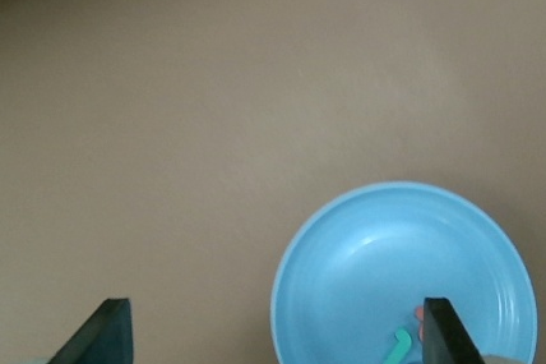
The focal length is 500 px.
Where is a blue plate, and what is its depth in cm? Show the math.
Location: (392, 244)
Opposite edges: (279, 361), (510, 241)
Span in pixels = √((510 − 279)² + (361 − 241)²) = 260 px
Real span ≈ 19.7 cm
Depth = focal length × real span ÷ span in pixels = 500 × 19.7 ÷ 260 = 37.9 cm
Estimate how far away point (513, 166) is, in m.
0.403
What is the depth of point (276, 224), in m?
0.410
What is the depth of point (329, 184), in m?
0.412
